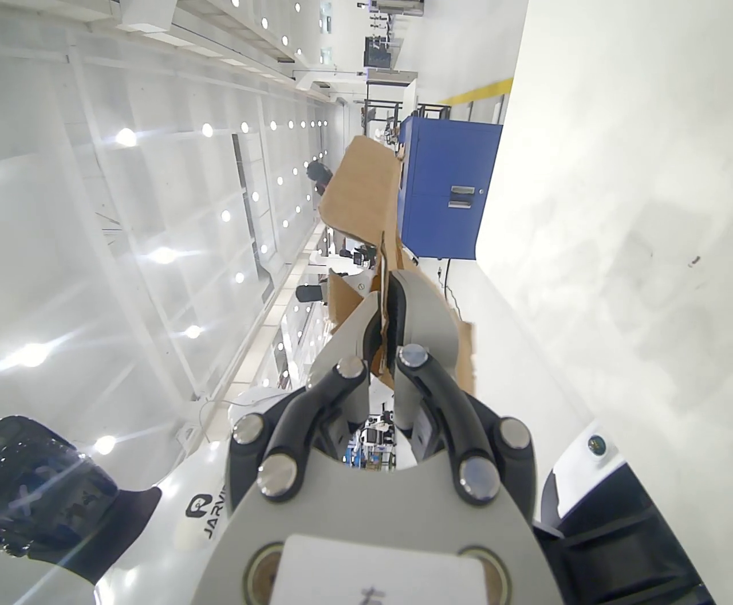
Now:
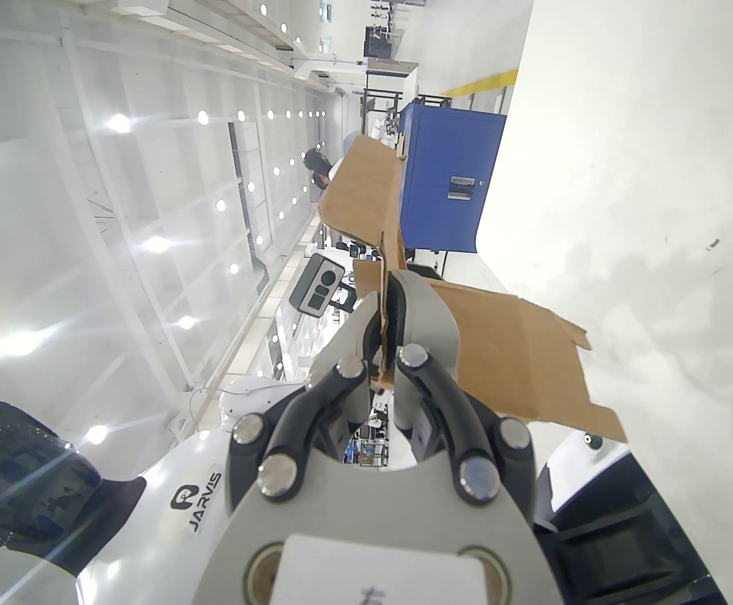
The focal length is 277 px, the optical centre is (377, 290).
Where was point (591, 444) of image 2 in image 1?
[595, 450]
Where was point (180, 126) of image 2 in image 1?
[185, 139]
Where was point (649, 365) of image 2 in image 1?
[640, 376]
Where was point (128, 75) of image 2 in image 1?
[134, 90]
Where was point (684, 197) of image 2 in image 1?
[669, 216]
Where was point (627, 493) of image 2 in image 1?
[632, 499]
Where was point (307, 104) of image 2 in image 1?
[309, 114]
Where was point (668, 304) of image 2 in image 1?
[655, 317]
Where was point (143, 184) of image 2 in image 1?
[149, 197]
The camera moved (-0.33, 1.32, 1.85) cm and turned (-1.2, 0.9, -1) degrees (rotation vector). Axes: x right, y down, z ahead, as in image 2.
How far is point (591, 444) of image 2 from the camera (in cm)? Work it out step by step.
In image 1: (595, 450)
Lens distortion: small
With the camera's turn undone = (595, 450) rotated by (1.2, -0.9, 1) degrees = (583, 444)
Shift in x = 583 − 591 = -8 px, too small to triangulate
Estimated depth ≈ 62.0 cm
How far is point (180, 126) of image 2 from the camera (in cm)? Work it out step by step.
In image 1: (185, 139)
Lens distortion: too large to triangulate
Estimated depth ≈ 396.4 cm
